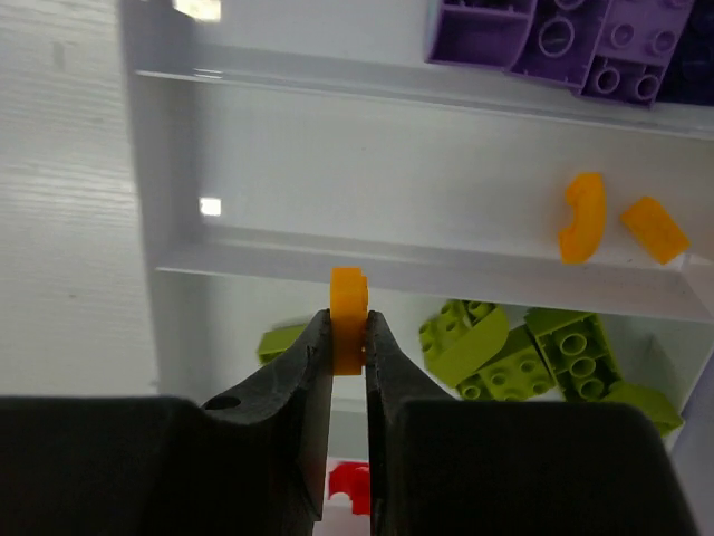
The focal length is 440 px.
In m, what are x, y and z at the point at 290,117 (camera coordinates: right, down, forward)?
(-0.034, -0.066, 0.195)

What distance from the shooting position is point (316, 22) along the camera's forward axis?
0.18 m

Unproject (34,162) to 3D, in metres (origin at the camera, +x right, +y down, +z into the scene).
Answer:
(-0.159, -0.050, 0.208)

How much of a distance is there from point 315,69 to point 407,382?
0.490 feet

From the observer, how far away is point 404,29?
0.18 metres

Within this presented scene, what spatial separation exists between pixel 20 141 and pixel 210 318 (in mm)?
122

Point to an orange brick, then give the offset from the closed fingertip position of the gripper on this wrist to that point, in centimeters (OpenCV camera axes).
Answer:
[348,293], offset (0.0, -1.0, -1.5)

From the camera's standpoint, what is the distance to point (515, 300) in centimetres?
19.9

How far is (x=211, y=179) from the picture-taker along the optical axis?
0.21m

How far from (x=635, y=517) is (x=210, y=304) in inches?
9.00

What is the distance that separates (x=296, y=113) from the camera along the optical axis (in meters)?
0.20

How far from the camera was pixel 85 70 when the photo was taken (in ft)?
0.63

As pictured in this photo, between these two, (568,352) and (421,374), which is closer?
(421,374)

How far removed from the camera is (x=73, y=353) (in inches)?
10.01

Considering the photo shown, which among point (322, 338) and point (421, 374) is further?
point (322, 338)

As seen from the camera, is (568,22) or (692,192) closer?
(568,22)

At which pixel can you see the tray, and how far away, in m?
(140, 168), 0.172 m

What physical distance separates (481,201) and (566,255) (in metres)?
0.05

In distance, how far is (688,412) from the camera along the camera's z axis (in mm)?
218
